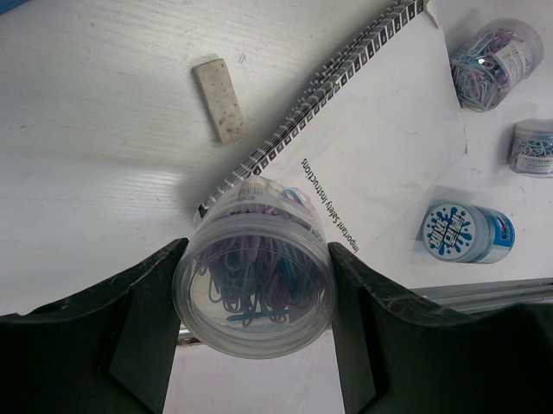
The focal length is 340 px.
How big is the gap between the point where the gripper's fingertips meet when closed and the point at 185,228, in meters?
0.127

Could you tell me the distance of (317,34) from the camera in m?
0.251

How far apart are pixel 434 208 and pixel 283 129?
23.6cm

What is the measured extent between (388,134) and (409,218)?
0.115 meters

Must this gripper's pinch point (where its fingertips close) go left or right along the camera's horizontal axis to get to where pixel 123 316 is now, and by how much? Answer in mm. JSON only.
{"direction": "left", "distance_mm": 30}

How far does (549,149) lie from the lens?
1.180 feet

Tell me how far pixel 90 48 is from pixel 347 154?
0.197 meters

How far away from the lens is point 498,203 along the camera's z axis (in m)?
0.432

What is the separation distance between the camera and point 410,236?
14.94 inches

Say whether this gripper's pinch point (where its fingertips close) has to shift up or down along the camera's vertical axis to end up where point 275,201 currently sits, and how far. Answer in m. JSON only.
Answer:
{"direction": "up", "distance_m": 0.020}

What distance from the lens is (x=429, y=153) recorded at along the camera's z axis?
0.331 m

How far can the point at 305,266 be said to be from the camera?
12.1 cm

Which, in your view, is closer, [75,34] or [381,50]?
[75,34]

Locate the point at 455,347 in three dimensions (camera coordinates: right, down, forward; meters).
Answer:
(0.027, 0.020, 0.048)

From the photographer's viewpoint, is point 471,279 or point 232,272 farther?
point 471,279

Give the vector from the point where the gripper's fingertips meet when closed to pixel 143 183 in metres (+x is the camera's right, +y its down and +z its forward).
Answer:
(-0.083, -0.036, 0.087)

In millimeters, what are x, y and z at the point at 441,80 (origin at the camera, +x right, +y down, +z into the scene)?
(152, -115, 298)

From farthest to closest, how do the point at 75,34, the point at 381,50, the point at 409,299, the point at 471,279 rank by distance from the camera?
the point at 471,279
the point at 381,50
the point at 75,34
the point at 409,299

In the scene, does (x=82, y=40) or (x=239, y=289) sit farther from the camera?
(x=82, y=40)

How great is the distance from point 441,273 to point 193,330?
39.8cm

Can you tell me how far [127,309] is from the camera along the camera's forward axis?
0.277ft

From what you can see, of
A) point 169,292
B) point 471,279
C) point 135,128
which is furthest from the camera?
point 471,279

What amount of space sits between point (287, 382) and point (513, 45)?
0.387 m

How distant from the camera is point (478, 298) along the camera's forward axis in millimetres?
501

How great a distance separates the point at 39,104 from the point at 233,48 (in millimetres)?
125

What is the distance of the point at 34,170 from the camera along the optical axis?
0.676 feet

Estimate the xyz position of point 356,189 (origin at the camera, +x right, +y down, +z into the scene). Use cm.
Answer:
(7.8, -1.9, 30.7)
